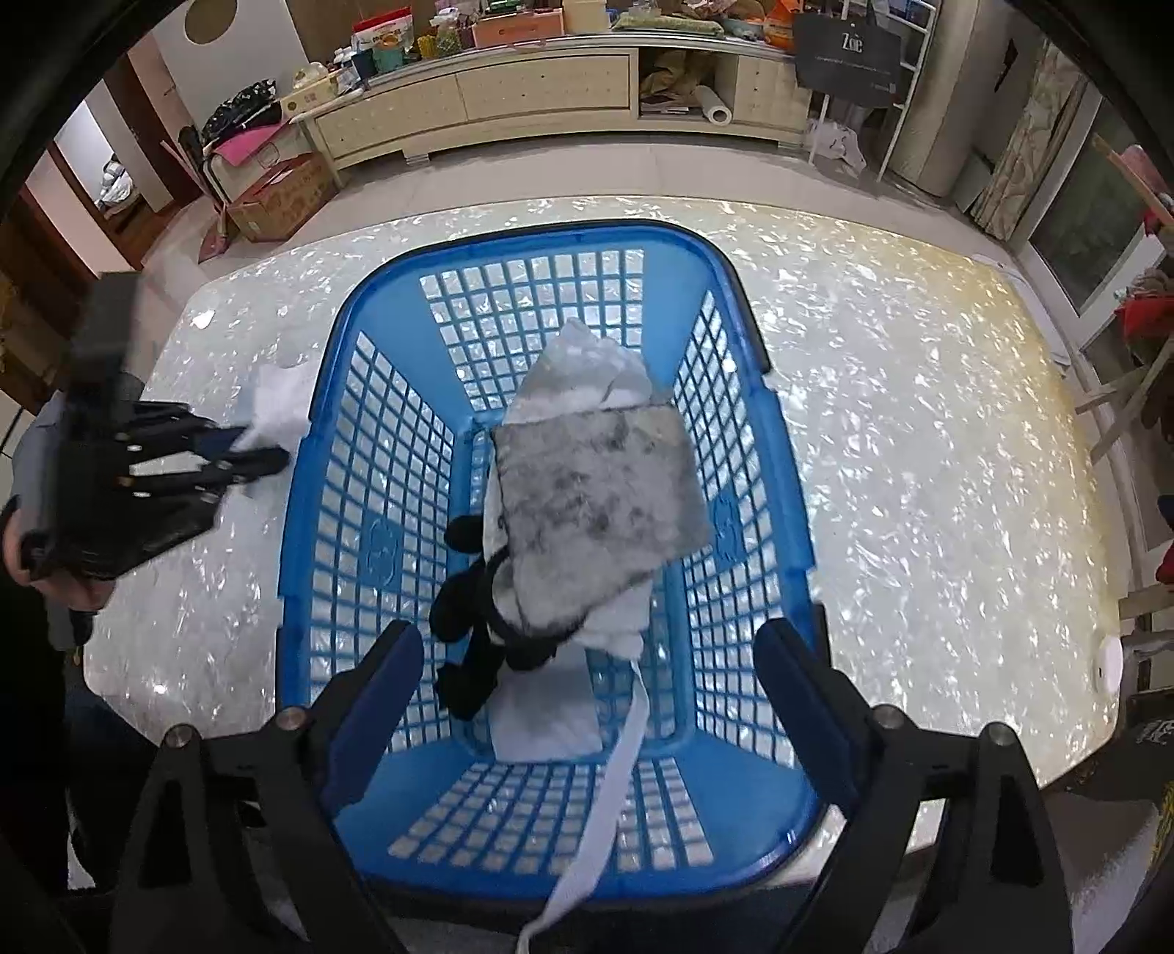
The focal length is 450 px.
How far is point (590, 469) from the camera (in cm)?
20.3
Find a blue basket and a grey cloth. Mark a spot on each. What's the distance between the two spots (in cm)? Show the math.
Blue basket: at (438, 339), depth ≈ 24.3 cm
Grey cloth: at (601, 492), depth ≈ 20.0 cm
Offset across the image ≈ 13.2 cm
Depth offset = 24.3 - 20.0 = 4.3 cm
Distance = √(offset across the image² + depth offset²) = √(13.2² + 4.3²) = 13.9 cm
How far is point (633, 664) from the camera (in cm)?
24.3
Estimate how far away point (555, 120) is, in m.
1.106
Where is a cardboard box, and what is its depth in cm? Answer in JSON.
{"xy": [275, 207], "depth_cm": 101.0}
